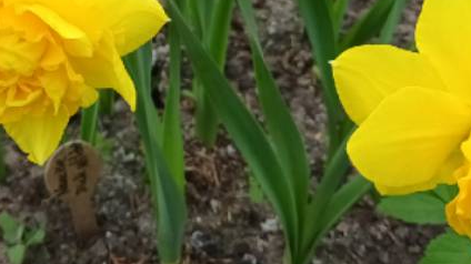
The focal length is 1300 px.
the wooden plant label measured width (inches) ... 1.1
